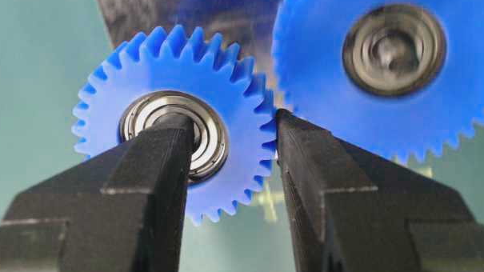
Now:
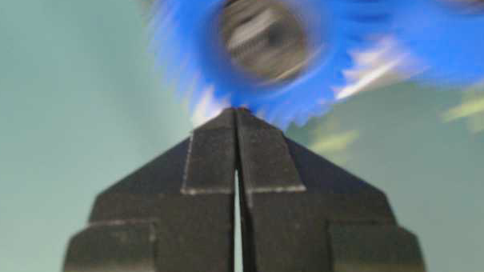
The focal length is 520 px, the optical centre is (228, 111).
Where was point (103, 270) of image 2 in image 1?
on the gripper
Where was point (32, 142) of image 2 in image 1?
out of view
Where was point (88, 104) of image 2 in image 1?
[44, 162]
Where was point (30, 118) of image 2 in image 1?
out of view
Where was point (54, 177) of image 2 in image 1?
hidden
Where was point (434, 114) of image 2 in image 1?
hidden
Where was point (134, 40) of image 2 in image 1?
hidden
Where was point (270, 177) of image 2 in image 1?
on the gripper
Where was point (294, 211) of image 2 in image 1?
on the gripper
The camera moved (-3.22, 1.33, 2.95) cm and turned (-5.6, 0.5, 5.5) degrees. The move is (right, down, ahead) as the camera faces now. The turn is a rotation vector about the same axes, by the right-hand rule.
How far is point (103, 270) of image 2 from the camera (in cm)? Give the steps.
Match in image 1: it moves with the camera, so can't triangulate
Depth ≈ 7.8 cm
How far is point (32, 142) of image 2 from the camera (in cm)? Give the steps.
Match in image 1: out of view, so can't triangulate
Depth ≈ 27.1 cm
